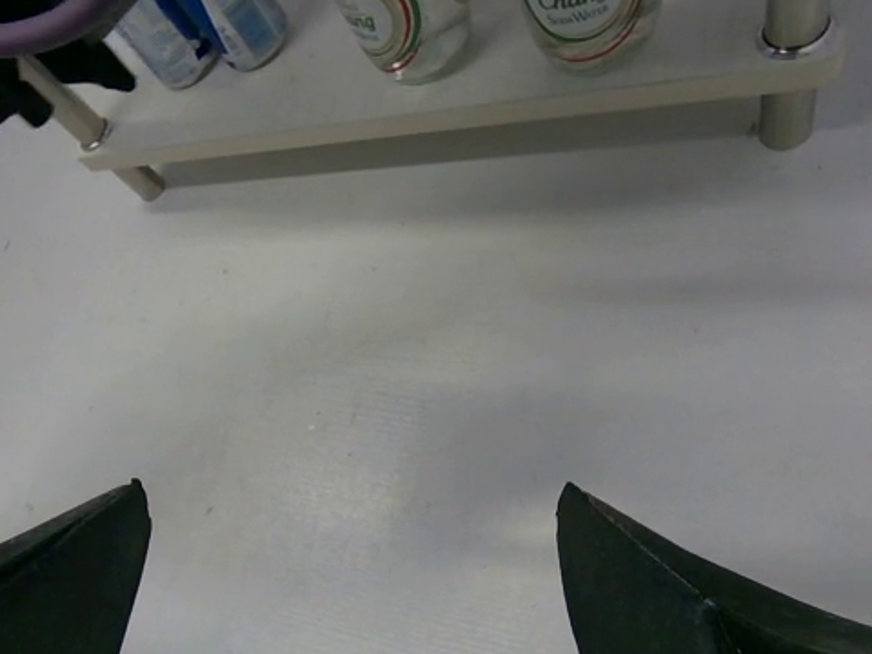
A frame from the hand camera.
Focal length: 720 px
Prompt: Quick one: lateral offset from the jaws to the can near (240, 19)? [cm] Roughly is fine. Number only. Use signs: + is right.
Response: -8

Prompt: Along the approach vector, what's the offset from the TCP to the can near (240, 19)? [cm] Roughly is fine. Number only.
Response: 40

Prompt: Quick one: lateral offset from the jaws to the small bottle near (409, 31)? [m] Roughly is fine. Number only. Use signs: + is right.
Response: +0.02

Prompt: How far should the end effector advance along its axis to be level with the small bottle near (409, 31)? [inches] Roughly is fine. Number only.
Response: 12

